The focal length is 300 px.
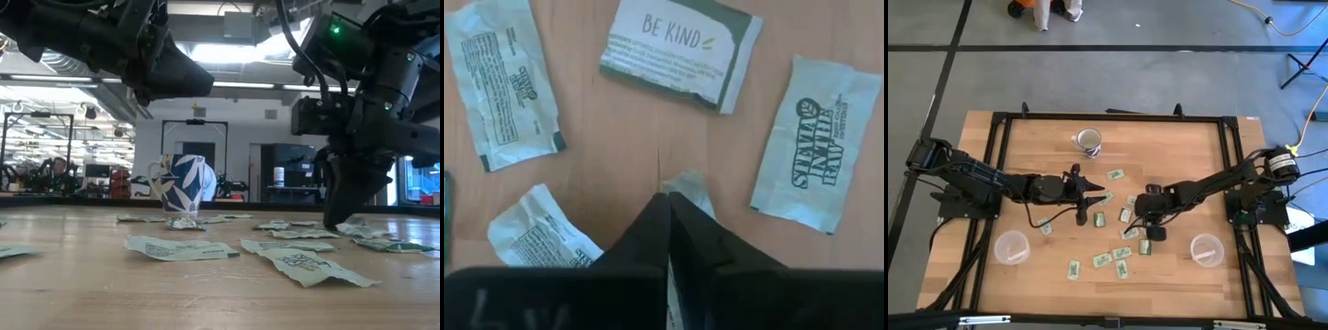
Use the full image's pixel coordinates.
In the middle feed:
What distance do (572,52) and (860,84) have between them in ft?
0.354

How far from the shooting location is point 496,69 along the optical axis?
0.104 m

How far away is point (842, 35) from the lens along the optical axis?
0.117 meters

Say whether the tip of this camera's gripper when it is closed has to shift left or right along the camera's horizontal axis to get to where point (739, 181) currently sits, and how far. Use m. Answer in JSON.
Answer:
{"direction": "right", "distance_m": 0.028}

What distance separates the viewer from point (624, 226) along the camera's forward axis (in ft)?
0.359

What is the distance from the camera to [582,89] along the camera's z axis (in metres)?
0.108

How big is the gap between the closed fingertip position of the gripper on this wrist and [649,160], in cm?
2.0

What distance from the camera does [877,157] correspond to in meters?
0.119

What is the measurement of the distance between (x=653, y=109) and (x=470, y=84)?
6.8cm

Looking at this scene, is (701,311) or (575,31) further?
(575,31)

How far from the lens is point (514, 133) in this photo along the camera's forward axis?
0.104 metres

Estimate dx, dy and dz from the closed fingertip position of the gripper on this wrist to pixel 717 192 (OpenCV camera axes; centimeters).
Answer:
(2.0, -0.8, 0.3)

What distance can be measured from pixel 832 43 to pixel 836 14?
0.011 metres

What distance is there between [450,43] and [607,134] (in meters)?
0.068

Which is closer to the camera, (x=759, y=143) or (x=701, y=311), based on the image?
(x=701, y=311)

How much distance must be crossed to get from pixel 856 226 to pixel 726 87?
71 millimetres

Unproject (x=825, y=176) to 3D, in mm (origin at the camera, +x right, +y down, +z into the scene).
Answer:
(59, 4, 116)

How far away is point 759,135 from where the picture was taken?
0.114m

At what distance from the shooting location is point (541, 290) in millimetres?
34

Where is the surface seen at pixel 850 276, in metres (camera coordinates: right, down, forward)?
(0.022, 0.013, 0.038)

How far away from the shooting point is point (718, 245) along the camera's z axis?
0.070 m

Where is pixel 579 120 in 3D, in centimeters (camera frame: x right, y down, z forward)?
(-3.1, -1.6, 10.8)

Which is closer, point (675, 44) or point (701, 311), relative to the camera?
point (701, 311)

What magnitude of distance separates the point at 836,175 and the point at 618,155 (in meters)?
0.081
